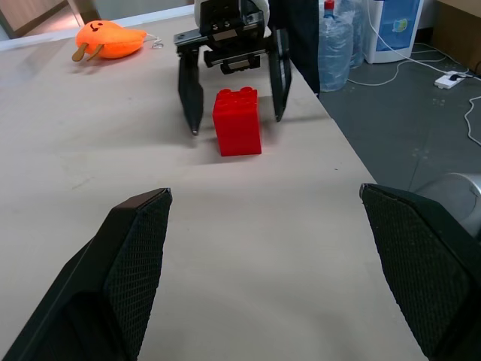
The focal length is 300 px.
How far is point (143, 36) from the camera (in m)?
0.431
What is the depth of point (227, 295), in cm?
14.3
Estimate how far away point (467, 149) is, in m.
1.045
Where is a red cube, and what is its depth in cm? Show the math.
Position in the image: (237, 125)
Edge pixels: (234, 90), (238, 155)
Apparent size = √((238 - 234)² + (155 - 90)²) = 65 px
Physical size ≈ 4.9 cm
Depth = focal length · physical size / apparent size = 300 · 4.9 / 65 = 22.6 cm
